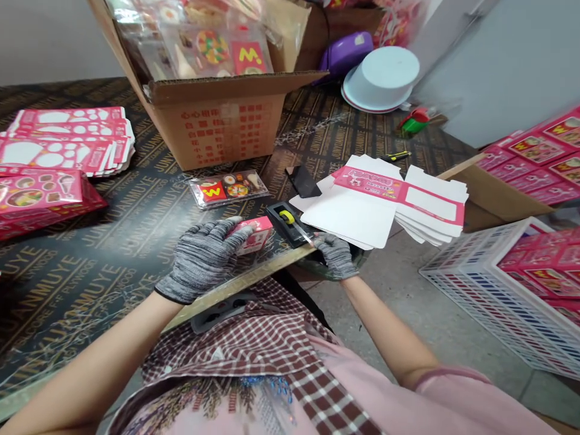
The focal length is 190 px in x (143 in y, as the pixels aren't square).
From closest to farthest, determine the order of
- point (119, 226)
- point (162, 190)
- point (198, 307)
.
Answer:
point (198, 307) → point (119, 226) → point (162, 190)

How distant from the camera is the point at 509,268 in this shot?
104.9cm

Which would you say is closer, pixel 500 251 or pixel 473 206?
pixel 500 251

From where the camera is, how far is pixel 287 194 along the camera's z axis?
57.7 centimetres

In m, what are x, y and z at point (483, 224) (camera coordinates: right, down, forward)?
(1.264, 0.059, 1.357)

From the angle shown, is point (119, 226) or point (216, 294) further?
point (119, 226)

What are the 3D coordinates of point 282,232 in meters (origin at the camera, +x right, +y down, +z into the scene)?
(-0.019, 0.048, 0.475)

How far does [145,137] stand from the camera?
58.1 cm

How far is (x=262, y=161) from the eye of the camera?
0.62 meters

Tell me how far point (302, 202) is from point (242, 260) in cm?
27.2

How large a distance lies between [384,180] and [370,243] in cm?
30.8

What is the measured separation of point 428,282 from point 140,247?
1521mm

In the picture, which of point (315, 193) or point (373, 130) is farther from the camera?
point (373, 130)

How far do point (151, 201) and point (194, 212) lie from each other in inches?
4.71

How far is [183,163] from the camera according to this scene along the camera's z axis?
510 mm

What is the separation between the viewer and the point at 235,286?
0.40 m

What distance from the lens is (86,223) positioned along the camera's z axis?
16.42 inches

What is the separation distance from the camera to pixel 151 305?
216 millimetres

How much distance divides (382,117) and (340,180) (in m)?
0.59

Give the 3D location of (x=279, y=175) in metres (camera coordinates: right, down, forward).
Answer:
(-0.034, -0.176, 0.607)

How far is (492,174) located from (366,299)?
4.530 feet

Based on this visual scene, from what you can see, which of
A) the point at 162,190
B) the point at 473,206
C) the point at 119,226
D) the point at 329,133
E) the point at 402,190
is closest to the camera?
the point at 119,226

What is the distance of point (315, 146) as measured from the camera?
717 mm
